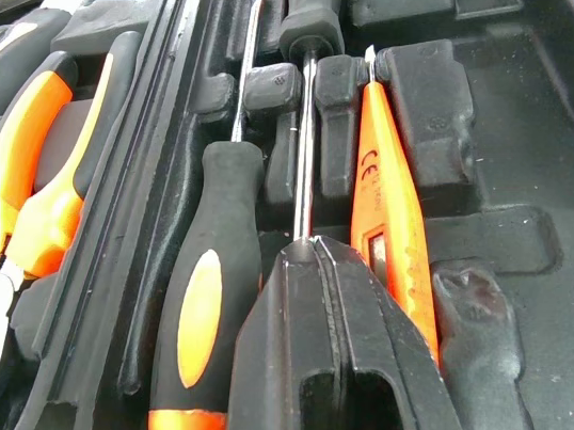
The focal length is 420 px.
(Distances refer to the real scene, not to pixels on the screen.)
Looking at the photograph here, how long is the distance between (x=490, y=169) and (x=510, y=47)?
0.05m

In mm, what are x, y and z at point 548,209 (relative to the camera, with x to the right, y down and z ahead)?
(68, -1, 110)

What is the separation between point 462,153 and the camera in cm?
10.4

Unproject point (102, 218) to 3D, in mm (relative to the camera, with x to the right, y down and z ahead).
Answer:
(-48, 1, 109)

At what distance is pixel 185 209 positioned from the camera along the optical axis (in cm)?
11.3

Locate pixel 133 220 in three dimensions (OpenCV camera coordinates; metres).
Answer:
(-0.039, 0.001, 0.106)

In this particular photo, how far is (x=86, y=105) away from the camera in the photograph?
0.525 feet

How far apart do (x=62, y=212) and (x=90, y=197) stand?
13 mm

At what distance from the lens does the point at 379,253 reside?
9.6 centimetres

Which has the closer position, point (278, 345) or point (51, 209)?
point (278, 345)

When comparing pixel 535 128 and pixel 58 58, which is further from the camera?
pixel 58 58

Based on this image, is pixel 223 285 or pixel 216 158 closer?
pixel 223 285

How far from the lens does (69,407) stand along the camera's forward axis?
0.283ft

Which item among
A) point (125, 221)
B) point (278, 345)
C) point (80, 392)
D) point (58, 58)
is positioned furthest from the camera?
point (58, 58)

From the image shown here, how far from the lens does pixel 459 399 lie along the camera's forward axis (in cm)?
7.3

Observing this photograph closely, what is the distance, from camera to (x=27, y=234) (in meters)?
0.12

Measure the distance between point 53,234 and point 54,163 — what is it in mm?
37

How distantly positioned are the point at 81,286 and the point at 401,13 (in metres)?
0.13

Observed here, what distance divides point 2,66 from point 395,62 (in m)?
0.16

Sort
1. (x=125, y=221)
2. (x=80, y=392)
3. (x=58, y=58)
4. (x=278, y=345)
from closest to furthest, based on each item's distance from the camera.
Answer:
(x=278, y=345) < (x=80, y=392) < (x=125, y=221) < (x=58, y=58)

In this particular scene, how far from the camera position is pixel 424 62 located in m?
0.12

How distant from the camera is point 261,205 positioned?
4.69 inches

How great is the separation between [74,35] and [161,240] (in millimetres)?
121
